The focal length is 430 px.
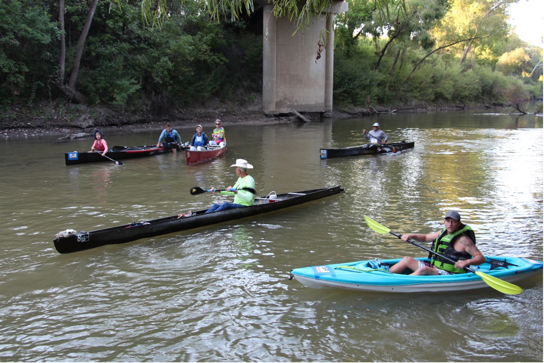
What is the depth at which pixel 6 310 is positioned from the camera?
4.75 m

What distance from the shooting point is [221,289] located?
17.4 feet

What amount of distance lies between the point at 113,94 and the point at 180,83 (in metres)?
4.64

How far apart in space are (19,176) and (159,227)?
6636 mm

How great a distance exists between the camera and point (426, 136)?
70.7 feet

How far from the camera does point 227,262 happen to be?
20.0ft

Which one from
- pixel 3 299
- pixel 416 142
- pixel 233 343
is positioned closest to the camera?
pixel 233 343

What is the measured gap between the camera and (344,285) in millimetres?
5055

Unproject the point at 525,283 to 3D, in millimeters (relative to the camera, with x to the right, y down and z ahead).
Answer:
(3238, 1303, 5504)

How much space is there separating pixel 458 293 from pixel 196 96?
2486 centimetres

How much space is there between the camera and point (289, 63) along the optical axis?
97.1 ft

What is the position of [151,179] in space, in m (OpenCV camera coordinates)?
(-3.13, -0.04, 11.16)

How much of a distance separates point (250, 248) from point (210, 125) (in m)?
20.4

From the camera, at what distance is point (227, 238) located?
23.0 ft

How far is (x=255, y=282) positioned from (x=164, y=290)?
113 cm

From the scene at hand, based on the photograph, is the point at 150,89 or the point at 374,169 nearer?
the point at 374,169

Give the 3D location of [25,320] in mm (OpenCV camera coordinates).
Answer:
(-2616, 1472, 4574)

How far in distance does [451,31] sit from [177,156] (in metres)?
41.3

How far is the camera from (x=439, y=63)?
4922 centimetres

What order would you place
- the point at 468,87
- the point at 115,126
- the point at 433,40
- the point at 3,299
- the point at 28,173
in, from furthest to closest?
the point at 468,87 → the point at 433,40 → the point at 115,126 → the point at 28,173 → the point at 3,299

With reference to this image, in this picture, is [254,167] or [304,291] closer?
[304,291]

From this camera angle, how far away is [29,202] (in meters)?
8.80

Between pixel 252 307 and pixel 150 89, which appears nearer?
pixel 252 307
